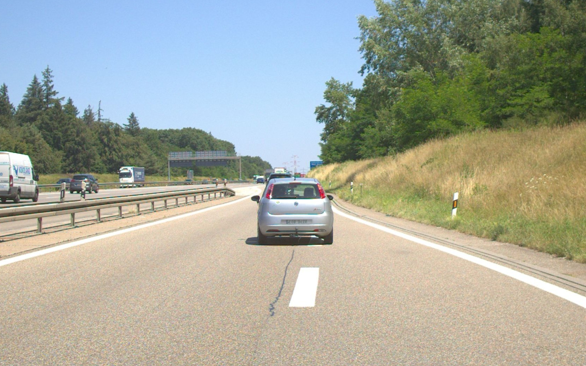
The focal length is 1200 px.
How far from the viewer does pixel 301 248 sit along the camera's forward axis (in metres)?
25.6

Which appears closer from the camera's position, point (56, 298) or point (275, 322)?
point (275, 322)

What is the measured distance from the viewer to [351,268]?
19909 millimetres

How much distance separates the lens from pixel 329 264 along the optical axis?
21.0 meters

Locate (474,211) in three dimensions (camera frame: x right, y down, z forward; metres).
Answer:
(5.62, 0.87, 37.33)

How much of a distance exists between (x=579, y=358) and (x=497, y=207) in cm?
2362

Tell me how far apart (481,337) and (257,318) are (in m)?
2.66

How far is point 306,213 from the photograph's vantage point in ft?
81.8

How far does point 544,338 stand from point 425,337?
113 cm

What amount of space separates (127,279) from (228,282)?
1.56 meters

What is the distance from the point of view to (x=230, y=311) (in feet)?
45.2

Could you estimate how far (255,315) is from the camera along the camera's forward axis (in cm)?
1337

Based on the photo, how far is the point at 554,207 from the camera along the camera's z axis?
29.1 meters

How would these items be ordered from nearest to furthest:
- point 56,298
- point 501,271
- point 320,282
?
point 56,298, point 320,282, point 501,271

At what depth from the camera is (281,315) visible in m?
13.3

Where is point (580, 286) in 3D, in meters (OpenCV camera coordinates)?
(4.08, 1.45, 17.11)

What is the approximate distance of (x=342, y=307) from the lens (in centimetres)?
1413

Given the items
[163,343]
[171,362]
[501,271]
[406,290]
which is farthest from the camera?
[501,271]

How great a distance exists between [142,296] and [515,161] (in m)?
33.0

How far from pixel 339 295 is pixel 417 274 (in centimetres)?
375

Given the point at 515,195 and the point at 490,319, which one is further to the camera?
the point at 515,195

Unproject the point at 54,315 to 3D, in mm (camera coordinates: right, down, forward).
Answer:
(-2603, 1444, 13111)

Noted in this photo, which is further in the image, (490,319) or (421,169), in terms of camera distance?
(421,169)
